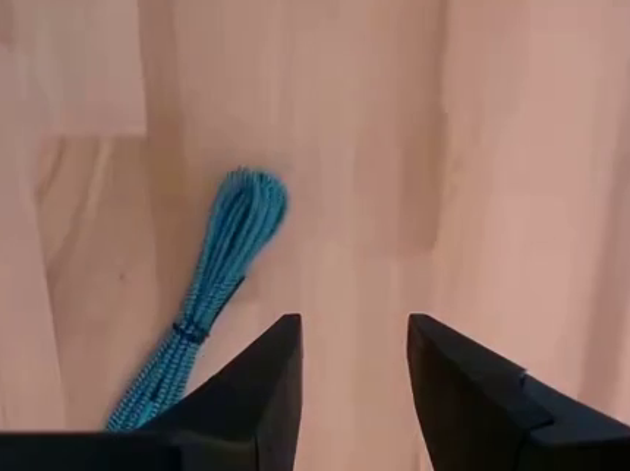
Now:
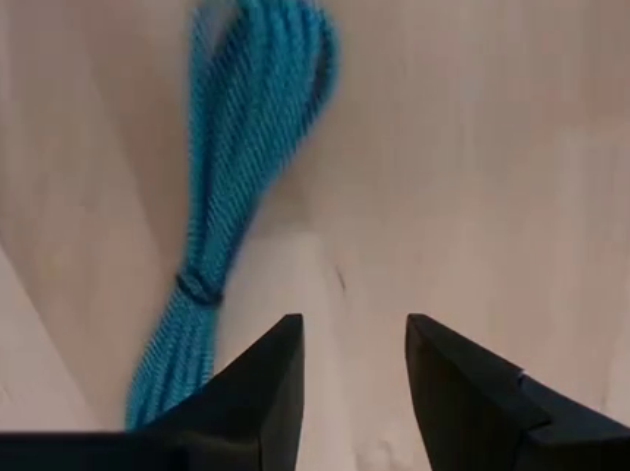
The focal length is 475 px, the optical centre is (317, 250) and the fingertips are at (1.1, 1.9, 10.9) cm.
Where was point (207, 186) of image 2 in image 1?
[208, 267]
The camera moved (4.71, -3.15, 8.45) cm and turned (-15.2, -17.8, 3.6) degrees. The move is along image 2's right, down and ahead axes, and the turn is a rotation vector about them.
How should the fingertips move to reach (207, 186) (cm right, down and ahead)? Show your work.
Match in image 1: (208, 267)
Lens distortion: small
Without the rotation = (208, 267) rotated by (15.2, 17.8, -3.6) degrees = (355, 141)
Shift in x = 355 - 207 = 148 px
Pixels from centre = 355 - 317 = 38 px
Depth = (focal length * move right - pixels from centre * move ahead) / shift = (475 * 4.71 - 38 * 8.45) / 148 = (2237.25 - 321.1) / 148 = 1916.15 / 148 = 12.9 cm
Right of the camera = (x - centre x) * depth / focal length = (207 - 317) * 12.9 / 475 = -3.0 cm
Down from the camera = (y - centre y) * depth / focal length = (186 - 250) * 12.9 / 475 = -1.7 cm
From the fingertips = (right, down, depth) - fingertips = (-3.0, -1.7, 12.9) - (1.1, 1.9, 10.9) = (-4.1, -3.6, 2.0) cm
Would the fingertips close on that exact spot? no
